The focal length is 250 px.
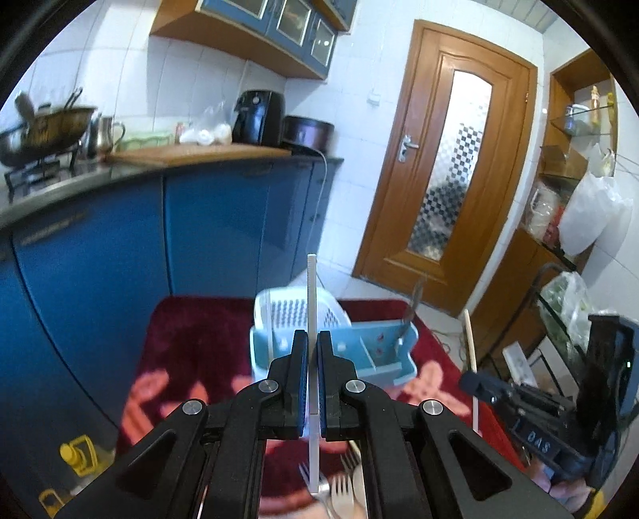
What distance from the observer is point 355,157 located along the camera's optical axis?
1.450 meters

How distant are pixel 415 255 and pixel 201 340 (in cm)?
149.2

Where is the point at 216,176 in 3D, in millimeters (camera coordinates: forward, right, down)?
(622, -278, -275)

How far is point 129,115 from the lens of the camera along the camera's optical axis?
1.983 ft

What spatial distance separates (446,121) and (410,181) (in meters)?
0.468

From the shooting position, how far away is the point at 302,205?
125.9cm

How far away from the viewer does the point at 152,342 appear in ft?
1.107

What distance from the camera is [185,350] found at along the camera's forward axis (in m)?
0.346

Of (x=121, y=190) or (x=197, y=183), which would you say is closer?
(x=121, y=190)

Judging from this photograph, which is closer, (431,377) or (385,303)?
(431,377)

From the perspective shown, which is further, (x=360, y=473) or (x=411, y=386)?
(x=411, y=386)

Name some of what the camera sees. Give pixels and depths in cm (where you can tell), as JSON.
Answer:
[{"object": "white chopstick", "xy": [312, 296]}, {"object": "wooden door", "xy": [451, 160], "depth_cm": 121.8}, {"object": "light blue utensil box", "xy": [385, 357], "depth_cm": 31.0}]

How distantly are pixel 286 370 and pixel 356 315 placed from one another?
0.433 m

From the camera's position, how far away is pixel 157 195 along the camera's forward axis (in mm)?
463

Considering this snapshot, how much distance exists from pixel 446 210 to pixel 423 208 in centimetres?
15.0

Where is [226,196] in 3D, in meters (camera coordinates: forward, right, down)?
(0.701, -0.271, -0.236)

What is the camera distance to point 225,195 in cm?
69.0

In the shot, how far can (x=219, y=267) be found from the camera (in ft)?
2.645
